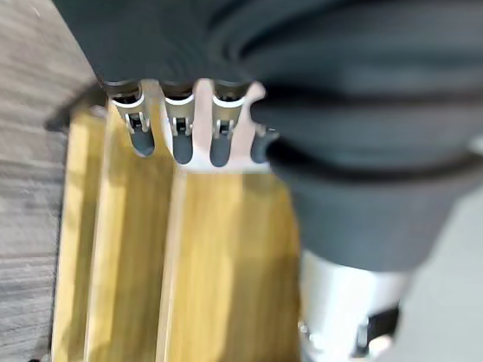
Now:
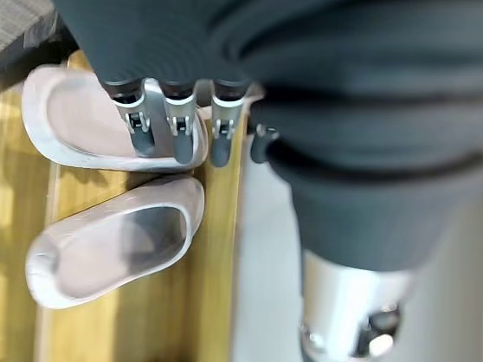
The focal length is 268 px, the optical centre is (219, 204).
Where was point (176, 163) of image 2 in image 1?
hidden
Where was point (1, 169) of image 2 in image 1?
[116, 167]
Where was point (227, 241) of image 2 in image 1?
hidden
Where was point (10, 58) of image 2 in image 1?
hidden
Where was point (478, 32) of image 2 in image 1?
on the gripper
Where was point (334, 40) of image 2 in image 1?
on the gripper
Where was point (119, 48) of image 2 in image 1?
on the gripper
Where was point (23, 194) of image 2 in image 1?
[134, 190]
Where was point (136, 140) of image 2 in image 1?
on the gripper
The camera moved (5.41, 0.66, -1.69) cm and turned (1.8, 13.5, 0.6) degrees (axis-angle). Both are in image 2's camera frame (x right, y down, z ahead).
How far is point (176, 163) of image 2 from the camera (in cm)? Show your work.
Same point in image 1: hidden, so can't triangulate
Depth by eye ≈ 29.1 cm
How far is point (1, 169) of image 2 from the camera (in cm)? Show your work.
Same point in image 1: (116, 167)
Lens distortion: small
With the camera's turn undone = (116, 167) rotated by (-1.8, -13.5, -0.6) degrees = (35, 173)
Parallax in x = 35 - 1 = 34 px
Pixels from centre = 35 - 219 = -184 px
Depth = (focal length · move right - pixels from centre · move ahead) / parallax = (268 · 5.41 - (-184) · (-1.69)) / 34 = (1449.88 - 310.96) / 34 = 1138.92 / 34 = 33.5 cm
